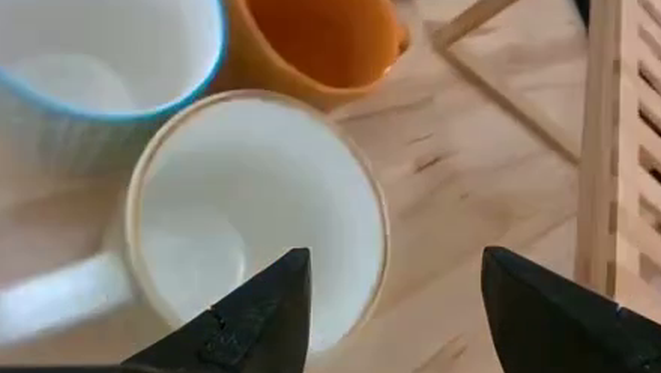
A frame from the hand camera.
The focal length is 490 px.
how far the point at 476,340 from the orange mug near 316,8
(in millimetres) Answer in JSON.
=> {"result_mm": 270}
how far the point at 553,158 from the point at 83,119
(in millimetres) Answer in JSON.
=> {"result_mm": 471}
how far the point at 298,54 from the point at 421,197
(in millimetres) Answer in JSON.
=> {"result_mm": 158}
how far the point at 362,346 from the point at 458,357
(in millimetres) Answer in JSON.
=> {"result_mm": 89}
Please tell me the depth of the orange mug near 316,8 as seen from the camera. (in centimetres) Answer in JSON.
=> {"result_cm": 26}
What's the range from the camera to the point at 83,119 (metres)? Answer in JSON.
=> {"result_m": 0.16}
